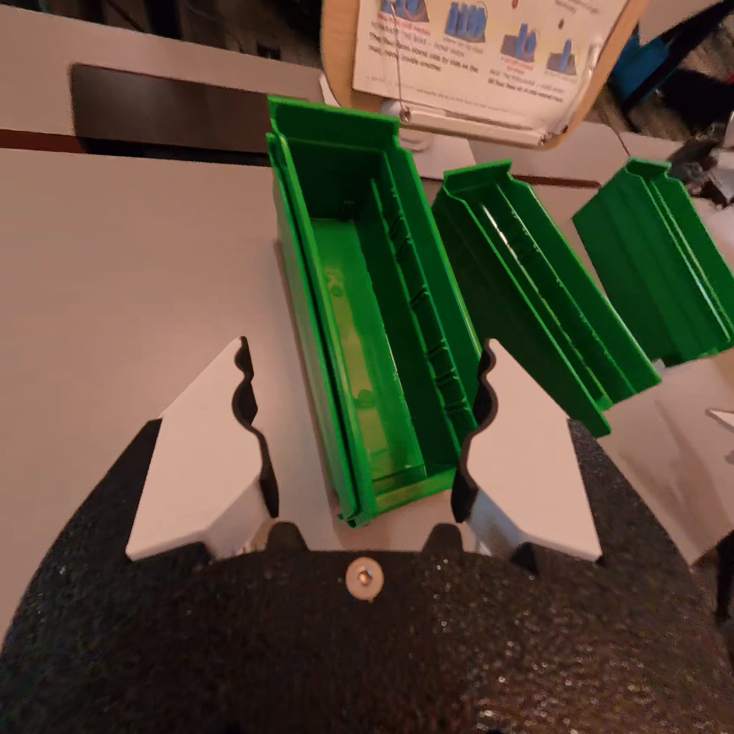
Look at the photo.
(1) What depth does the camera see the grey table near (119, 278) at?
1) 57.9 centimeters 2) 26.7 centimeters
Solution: 2) 26.7 centimeters
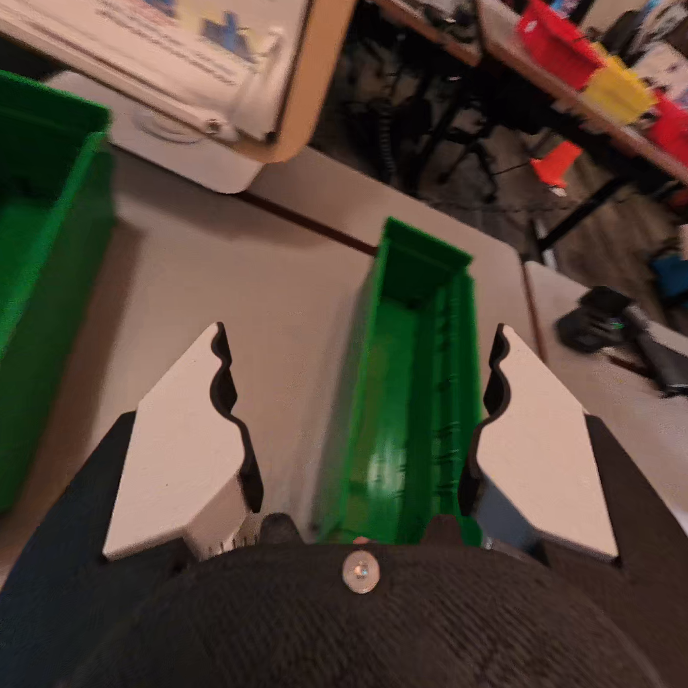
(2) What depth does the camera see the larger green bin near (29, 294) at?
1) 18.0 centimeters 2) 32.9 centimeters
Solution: 1) 18.0 centimeters
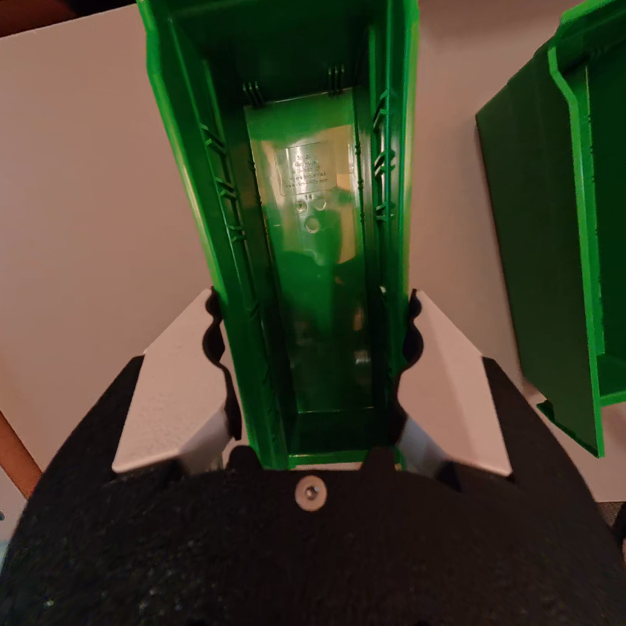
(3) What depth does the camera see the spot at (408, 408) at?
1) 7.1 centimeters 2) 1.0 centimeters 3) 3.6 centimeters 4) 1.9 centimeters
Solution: 1) 7.1 centimeters
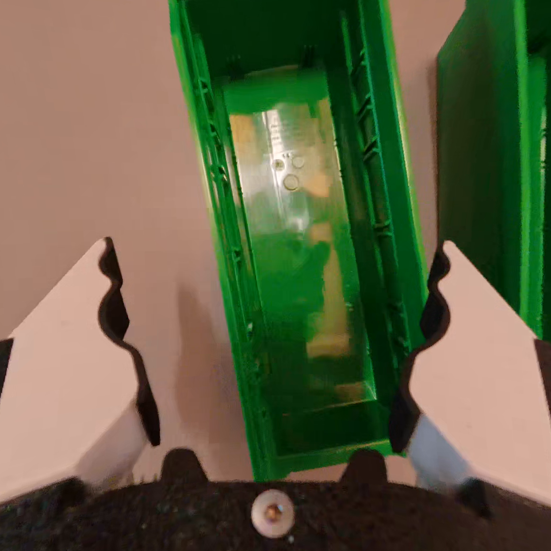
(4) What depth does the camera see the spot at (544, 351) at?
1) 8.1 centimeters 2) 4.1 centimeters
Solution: 1) 8.1 centimeters
